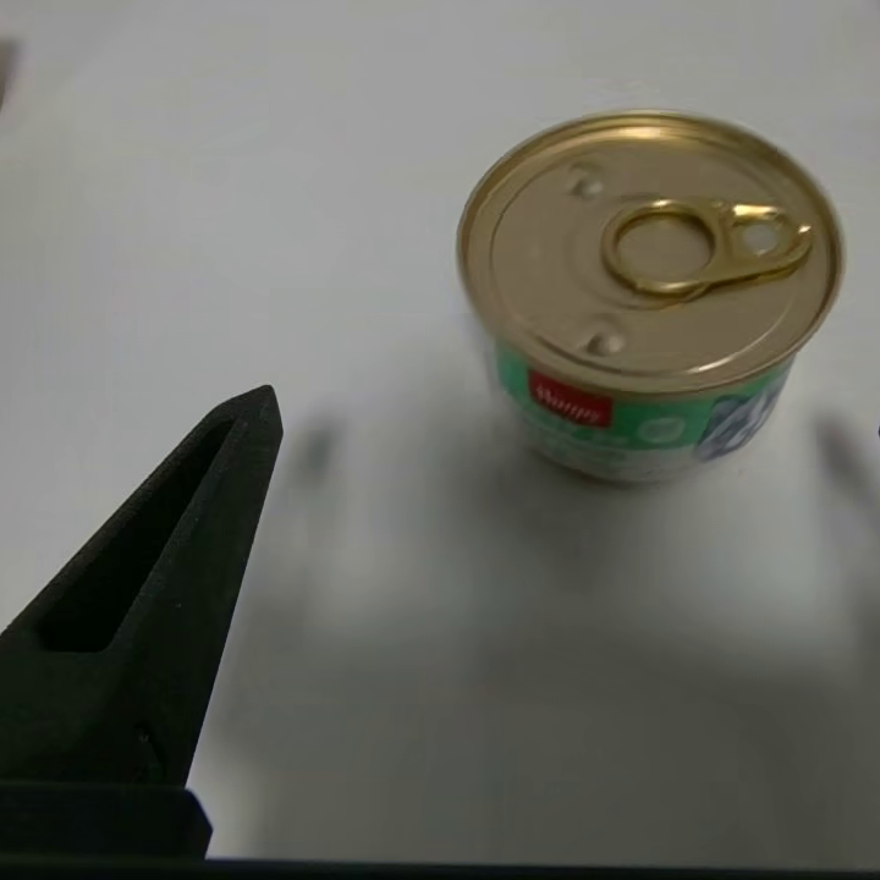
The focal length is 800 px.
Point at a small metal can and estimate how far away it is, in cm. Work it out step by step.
Pixel: (653, 252)
Endpoints: (494, 342), (838, 225)
Apparent size = √((838 − 494)² + (342 − 225)²) = 363 px
True size ≈ 6.4 cm
Distance from the camera = focal length × true size ÷ apparent size = 800 × 6.4 ÷ 363 = 14.1 cm
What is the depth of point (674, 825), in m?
0.124
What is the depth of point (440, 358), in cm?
17.3
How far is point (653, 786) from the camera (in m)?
0.127
